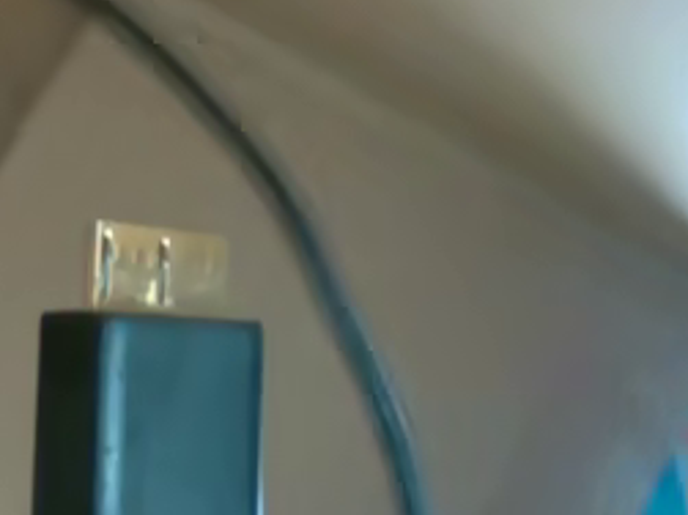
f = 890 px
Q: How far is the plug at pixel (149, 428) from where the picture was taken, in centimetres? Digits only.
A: 7.2
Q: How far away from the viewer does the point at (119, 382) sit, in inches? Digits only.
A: 2.8
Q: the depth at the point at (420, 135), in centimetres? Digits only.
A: 101.9
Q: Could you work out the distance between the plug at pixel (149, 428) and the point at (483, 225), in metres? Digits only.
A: 0.969
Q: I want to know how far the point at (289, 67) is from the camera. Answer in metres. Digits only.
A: 0.992
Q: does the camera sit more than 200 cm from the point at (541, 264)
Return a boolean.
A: false
